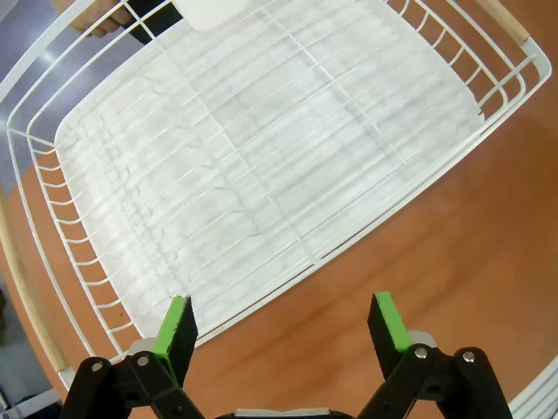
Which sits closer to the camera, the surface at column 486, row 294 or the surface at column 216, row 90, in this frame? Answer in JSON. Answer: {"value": "surface at column 486, row 294"}
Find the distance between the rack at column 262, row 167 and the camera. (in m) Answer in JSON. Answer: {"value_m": 0.300}
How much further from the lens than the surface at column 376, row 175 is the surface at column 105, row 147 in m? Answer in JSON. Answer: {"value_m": 0.044}
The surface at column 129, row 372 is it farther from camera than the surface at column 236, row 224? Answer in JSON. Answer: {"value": false}
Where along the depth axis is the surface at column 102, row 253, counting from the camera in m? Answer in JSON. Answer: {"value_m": 0.316}
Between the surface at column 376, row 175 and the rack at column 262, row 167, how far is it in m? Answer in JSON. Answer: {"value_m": 0.108}
